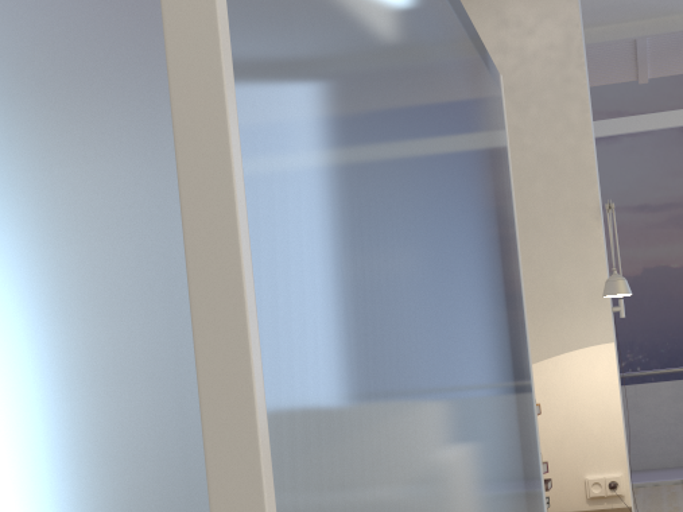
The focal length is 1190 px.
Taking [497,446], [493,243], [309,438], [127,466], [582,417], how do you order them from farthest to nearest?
[582,417] → [493,243] → [497,446] → [309,438] → [127,466]

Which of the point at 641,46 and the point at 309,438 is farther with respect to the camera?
the point at 641,46

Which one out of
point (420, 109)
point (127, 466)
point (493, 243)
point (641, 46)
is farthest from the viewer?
point (641, 46)

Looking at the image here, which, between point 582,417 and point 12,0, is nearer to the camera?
point 12,0

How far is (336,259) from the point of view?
0.96 meters

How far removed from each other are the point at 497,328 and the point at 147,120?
1.20m

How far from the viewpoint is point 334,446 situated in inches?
35.0

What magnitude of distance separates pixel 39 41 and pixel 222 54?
125mm

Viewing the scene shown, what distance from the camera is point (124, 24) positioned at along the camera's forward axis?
0.78m

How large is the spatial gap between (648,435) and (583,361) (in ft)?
12.4

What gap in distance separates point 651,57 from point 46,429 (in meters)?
9.78

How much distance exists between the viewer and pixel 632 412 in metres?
10.1

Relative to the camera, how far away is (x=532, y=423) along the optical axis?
2241 mm

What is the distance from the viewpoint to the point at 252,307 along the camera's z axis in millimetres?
745

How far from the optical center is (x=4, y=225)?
79 centimetres

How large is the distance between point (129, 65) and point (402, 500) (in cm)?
50

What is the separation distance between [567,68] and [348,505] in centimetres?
613

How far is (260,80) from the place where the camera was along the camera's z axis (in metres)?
0.83

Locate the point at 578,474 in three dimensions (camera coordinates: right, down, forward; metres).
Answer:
(1.33, 1.23, 6.55)

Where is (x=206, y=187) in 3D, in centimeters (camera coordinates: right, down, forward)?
(-8, -4, 75)

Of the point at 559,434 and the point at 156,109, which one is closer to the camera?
the point at 156,109

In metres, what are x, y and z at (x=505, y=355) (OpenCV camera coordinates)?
(0.27, 0.16, 1.96)

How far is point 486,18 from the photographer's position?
22.7 ft
